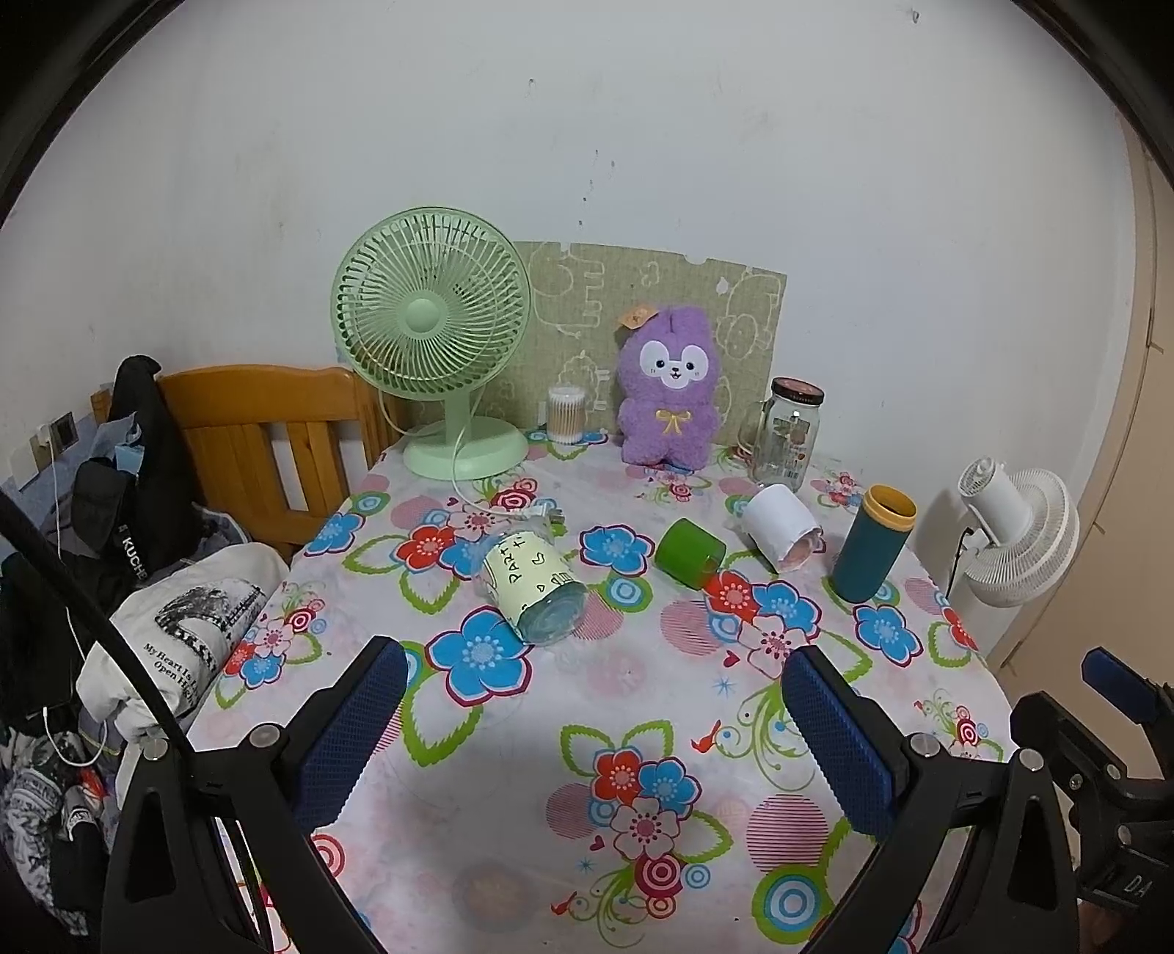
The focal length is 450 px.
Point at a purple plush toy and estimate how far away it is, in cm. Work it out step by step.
Position in the image: (666, 365)
Edge pixels: (623, 388), (715, 388)
Span in pixels = 715 - 623 = 92 px
True span ≈ 12.1 cm
Distance from the camera = focal length · true span / span in pixels = 450 · 12.1 / 92 = 59.2 cm
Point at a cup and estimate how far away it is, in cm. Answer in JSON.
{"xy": [882, 525], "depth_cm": 33.9}
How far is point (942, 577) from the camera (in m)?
0.664
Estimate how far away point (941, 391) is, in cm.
61.4
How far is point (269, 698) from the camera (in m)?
0.254
